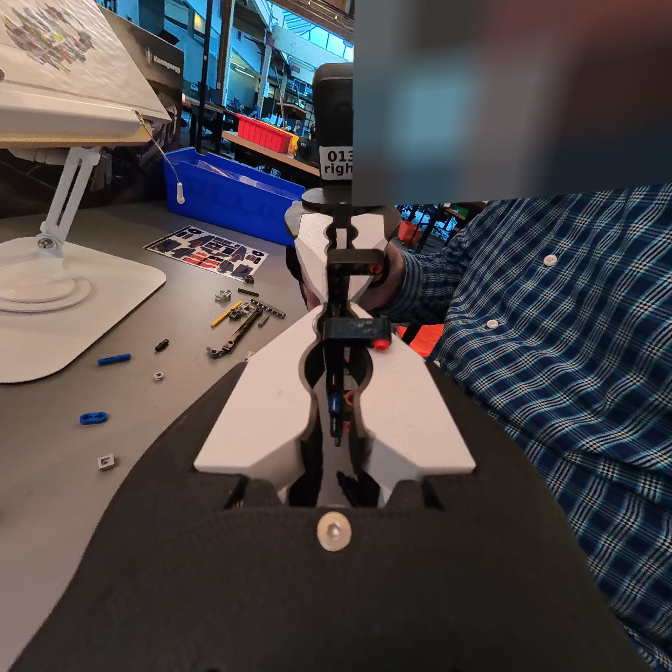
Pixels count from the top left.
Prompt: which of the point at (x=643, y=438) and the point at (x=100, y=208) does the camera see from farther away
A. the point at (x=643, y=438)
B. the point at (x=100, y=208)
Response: B

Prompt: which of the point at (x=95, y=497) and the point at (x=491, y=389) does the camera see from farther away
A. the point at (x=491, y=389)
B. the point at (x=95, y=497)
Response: A

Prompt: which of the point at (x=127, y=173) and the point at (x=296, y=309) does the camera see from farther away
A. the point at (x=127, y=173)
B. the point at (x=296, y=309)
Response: A

